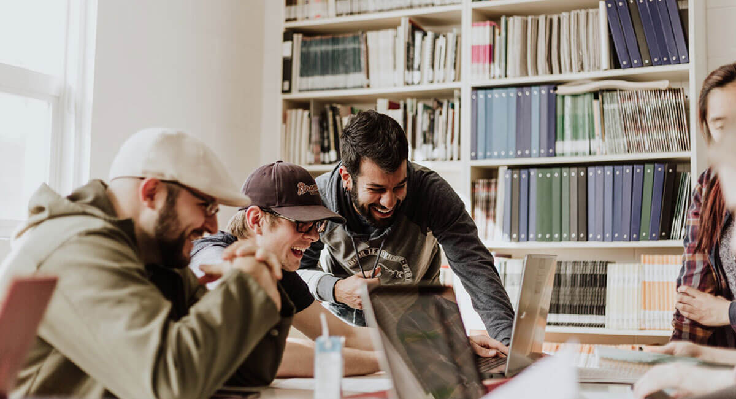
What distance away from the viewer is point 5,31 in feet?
8.31

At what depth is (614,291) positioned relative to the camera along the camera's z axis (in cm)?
311

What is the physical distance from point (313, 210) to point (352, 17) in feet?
6.59

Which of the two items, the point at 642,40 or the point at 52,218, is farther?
the point at 642,40

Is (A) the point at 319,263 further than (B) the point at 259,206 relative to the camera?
Yes

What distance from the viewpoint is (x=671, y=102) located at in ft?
10.2

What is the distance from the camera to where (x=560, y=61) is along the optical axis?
3.29 m

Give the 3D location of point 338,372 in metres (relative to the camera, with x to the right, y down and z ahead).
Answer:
(-0.05, 0.28, 1.12)

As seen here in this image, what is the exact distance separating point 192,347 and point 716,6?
121 inches

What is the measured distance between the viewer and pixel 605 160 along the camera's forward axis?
3.17 m

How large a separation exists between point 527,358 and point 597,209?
1725 millimetres

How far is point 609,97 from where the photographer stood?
10.5 feet

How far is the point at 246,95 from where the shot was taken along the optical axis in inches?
147

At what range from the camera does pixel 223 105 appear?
11.7ft

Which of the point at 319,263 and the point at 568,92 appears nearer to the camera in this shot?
the point at 319,263

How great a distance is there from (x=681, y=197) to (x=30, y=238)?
274 centimetres

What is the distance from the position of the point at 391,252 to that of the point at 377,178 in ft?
1.18

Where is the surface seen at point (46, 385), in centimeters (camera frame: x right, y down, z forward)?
(-49, 28, 105)

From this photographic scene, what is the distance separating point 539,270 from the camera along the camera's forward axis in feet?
5.34

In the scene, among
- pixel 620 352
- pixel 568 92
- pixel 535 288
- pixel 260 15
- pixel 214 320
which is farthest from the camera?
pixel 260 15

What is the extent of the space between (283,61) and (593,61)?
5.36 ft

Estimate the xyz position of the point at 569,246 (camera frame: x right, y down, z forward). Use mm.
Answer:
(936, 218, 3199)

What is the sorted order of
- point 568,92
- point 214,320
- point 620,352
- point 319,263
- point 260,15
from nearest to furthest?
point 214,320 → point 620,352 → point 319,263 → point 568,92 → point 260,15
